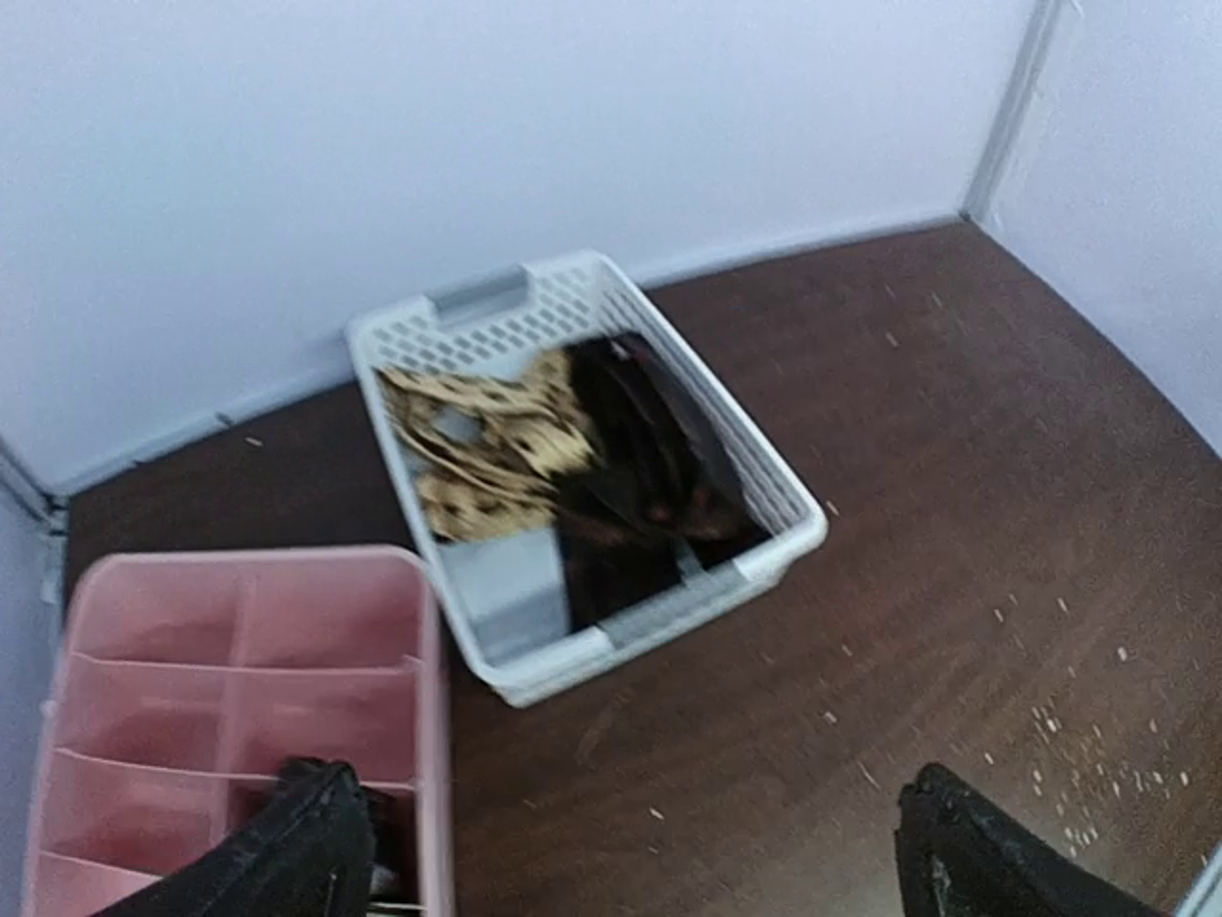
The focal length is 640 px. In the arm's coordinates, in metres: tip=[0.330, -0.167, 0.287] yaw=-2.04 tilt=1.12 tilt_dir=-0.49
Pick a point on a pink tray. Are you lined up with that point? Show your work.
Pink tray: at (260, 654)
Spot straight below the gripper: (609, 892)
Gap right in the image ≈ -0.207 m
Gap up in the image ≈ 0.107 m
Image right, in the arm's axes = (cos(yaw), sin(yaw)) = (cos(-2.04), sin(-2.04)) = (-0.452, -0.892)
Image up, in the arm's axes = (-sin(yaw), cos(yaw)) = (0.892, -0.452)
Move = gap right × image right + gap up × image up = -0.207 × (-0.452, -0.892) + 0.107 × (0.892, -0.452) = (0.189, 0.136) m
Goal = tip + move = (0.330, -0.167) + (0.189, 0.136) = (0.519, -0.031) m
Distance to move = √(0.189² + 0.136²) = 0.233 m
Lined up (within 0.02 m)? 0.233 ≥ 0.02, so no
